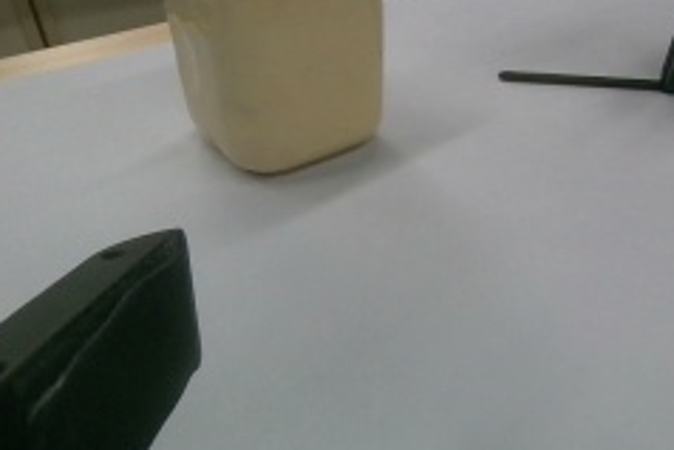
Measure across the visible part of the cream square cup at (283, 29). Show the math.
Actual span ≈ 9.4 cm
Edge pixels: (175, 41), (380, 20)
Apparent span = √((380 - 175)² + (41 - 20)²) = 206 px
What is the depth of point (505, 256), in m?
0.26
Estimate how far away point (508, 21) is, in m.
0.48
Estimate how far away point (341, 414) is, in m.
0.19
